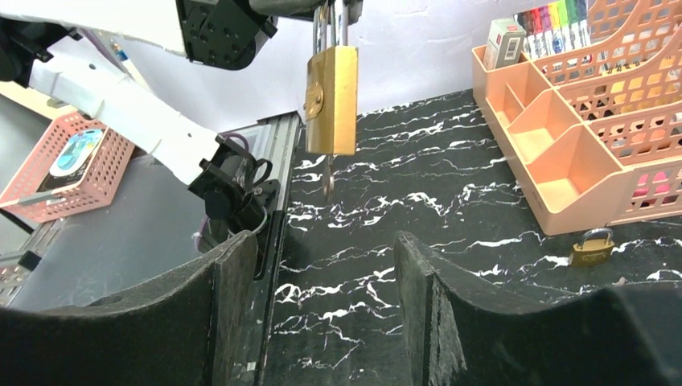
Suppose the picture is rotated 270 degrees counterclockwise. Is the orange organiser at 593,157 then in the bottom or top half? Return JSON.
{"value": "bottom"}
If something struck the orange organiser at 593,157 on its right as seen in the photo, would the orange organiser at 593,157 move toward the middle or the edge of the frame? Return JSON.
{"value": "the middle"}
